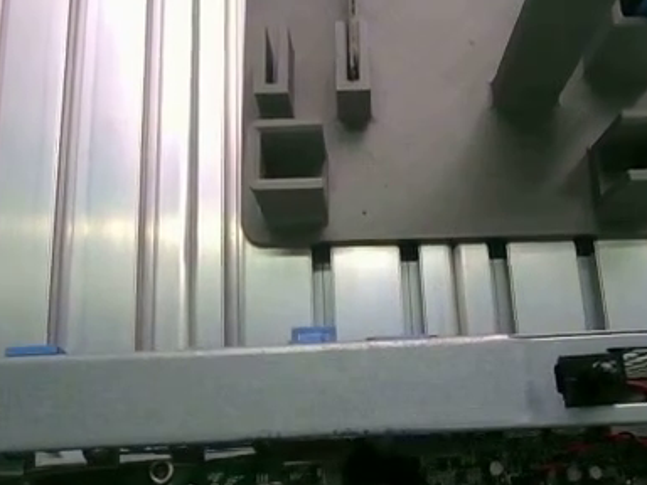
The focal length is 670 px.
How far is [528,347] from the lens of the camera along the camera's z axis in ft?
0.38

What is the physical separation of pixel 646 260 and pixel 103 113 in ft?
0.86

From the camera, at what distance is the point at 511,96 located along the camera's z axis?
305 millimetres

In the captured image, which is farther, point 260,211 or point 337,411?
point 260,211

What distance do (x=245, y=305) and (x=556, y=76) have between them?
16.9cm

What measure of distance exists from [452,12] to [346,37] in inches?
2.42

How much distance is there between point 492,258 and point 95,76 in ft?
0.69

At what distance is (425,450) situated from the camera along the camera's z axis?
0.26 meters

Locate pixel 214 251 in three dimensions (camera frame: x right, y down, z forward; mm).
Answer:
(-49, 4, 303)

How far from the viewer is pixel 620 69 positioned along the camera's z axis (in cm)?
30.6

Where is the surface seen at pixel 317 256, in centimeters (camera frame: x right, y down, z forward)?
(-0.2, 0.7, 30.4)

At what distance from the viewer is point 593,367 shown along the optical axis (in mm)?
116

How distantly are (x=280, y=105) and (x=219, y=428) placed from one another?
0.674 feet

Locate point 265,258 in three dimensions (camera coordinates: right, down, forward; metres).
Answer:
(-0.026, 0.007, 0.301)

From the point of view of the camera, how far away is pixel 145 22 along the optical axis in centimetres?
33.9

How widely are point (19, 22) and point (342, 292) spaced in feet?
0.70

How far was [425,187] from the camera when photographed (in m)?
0.30

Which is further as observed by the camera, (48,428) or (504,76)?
(504,76)

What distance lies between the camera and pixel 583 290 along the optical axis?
0.961 ft

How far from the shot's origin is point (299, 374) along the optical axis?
11.7 cm

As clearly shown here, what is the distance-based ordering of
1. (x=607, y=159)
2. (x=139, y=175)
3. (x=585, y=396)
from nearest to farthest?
(x=585, y=396) < (x=607, y=159) < (x=139, y=175)

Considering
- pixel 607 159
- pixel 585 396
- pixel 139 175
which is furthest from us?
pixel 139 175

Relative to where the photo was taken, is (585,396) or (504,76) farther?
(504,76)
